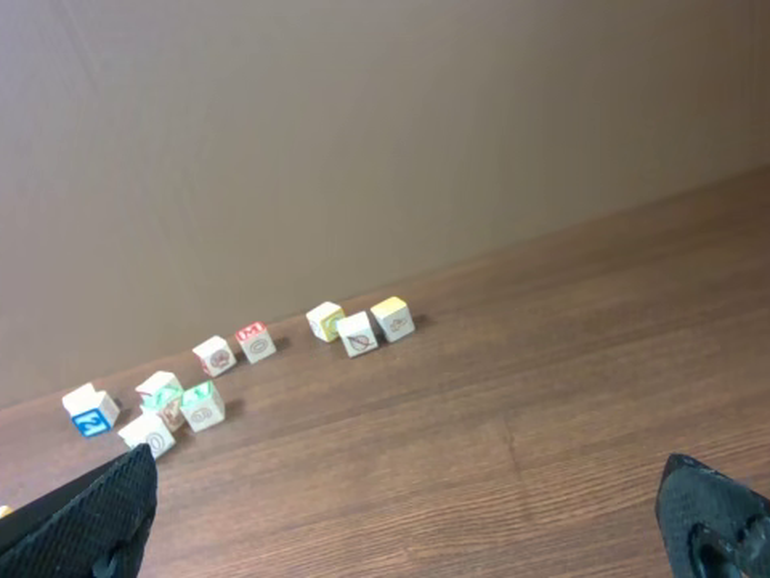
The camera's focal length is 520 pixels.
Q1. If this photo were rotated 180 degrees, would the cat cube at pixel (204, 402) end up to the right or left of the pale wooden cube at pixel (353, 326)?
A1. right

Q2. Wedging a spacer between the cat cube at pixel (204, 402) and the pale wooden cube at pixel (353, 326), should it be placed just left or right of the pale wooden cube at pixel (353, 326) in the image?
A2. left

